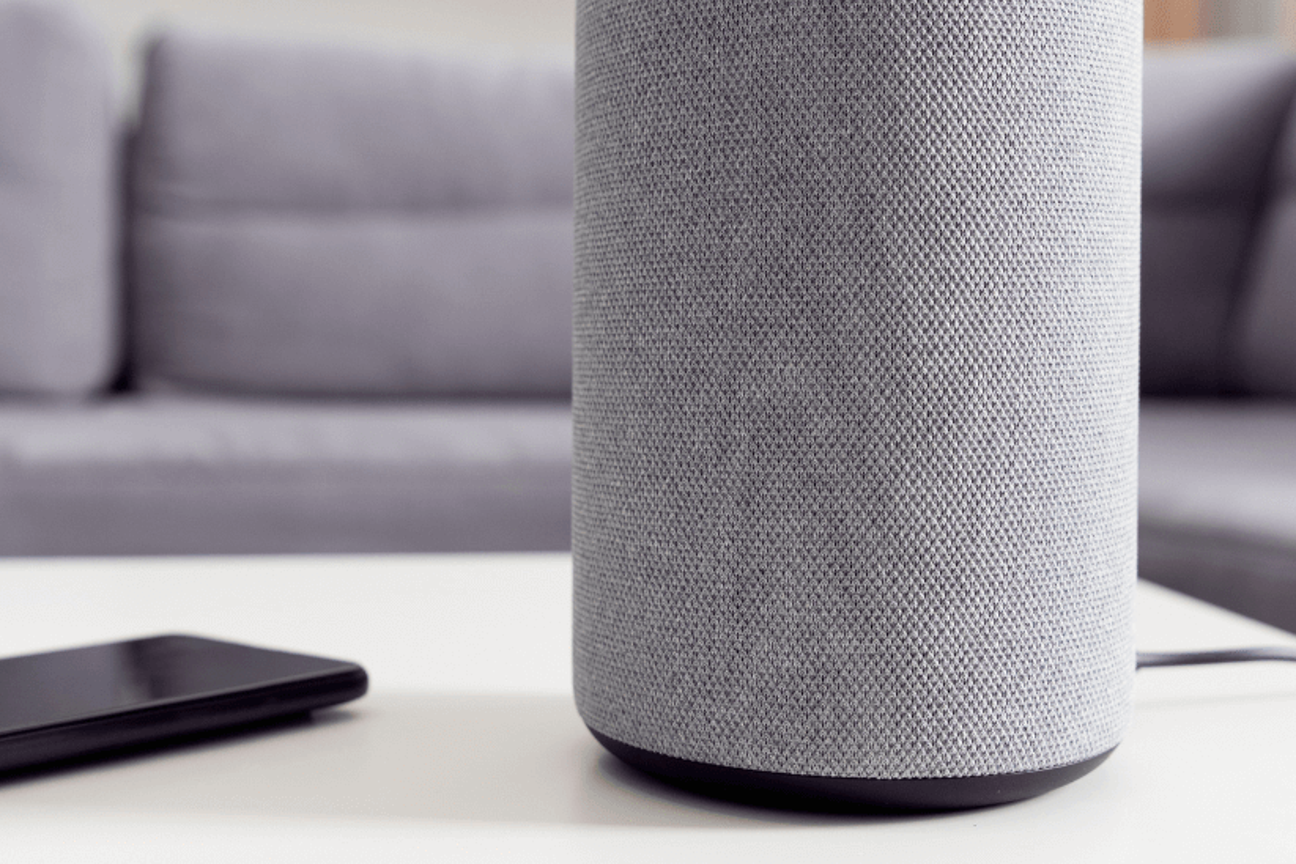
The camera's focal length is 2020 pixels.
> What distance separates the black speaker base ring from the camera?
324 mm.
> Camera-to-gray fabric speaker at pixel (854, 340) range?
319 mm.
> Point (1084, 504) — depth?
334 mm.
